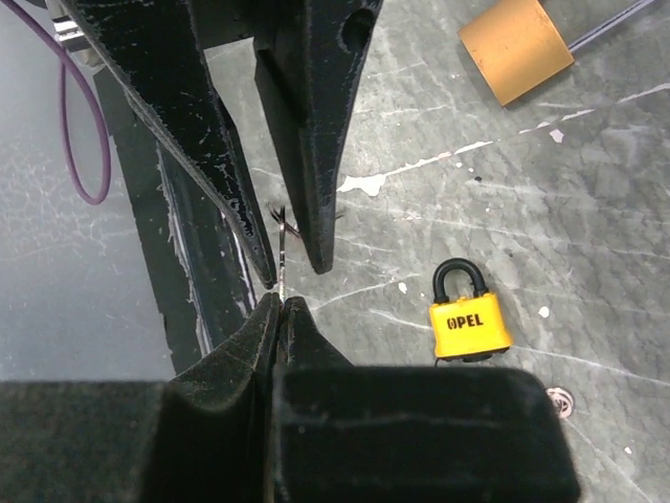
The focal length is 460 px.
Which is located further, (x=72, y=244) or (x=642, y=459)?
(x=72, y=244)

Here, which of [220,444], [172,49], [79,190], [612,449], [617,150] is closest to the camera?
[220,444]

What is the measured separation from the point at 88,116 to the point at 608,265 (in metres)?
0.48

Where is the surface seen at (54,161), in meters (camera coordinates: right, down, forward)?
(-0.319, -0.102, 0.491)

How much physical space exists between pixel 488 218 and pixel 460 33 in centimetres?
12.1

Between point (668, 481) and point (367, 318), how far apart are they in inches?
8.28

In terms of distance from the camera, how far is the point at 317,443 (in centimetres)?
3.1

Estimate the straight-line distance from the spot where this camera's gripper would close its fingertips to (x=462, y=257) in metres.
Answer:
0.20

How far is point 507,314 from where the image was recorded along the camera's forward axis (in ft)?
1.04

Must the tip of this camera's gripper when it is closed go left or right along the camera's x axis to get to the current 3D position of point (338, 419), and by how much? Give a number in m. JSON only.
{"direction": "right", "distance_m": 0.017}

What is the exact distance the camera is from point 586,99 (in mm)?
282

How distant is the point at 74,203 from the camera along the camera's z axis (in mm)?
485

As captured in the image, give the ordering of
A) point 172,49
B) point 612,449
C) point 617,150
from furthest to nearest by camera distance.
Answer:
point 612,449
point 617,150
point 172,49

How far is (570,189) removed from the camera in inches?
11.49

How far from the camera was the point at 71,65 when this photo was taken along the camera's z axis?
0.46 metres

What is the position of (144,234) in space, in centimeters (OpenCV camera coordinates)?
(-19.2, -1.7, 44.4)

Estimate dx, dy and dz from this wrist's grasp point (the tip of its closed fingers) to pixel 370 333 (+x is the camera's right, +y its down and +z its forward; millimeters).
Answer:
(43, 47, 212)

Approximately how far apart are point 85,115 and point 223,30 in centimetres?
41.5

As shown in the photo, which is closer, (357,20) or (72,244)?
(357,20)

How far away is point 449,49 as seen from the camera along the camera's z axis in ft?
1.01

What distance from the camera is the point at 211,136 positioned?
9.9 cm

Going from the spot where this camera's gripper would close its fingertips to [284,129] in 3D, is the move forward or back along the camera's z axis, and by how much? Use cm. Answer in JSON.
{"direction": "back", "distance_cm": 2.1}

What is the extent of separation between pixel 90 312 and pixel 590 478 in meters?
0.49

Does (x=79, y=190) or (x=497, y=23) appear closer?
(x=497, y=23)

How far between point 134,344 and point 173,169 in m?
0.19

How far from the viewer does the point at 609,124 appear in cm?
27.9

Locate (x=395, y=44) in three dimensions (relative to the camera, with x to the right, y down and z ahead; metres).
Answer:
(0.042, -0.146, 0.323)
